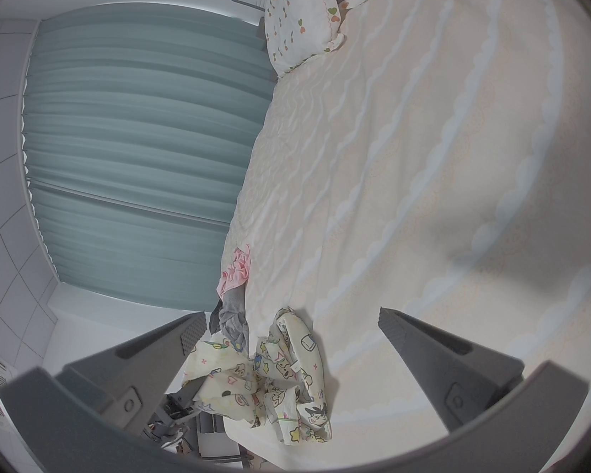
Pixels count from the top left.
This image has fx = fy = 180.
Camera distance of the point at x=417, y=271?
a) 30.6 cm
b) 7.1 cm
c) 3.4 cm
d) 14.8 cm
d) 14.8 cm
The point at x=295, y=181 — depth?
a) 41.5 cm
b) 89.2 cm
a) 41.5 cm
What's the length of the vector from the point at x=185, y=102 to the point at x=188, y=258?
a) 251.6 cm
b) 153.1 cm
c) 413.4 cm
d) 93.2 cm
b) 153.1 cm
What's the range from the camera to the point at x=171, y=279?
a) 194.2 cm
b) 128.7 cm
a) 194.2 cm
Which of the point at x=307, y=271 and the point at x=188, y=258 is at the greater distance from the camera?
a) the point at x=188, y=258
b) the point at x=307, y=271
a) the point at x=188, y=258
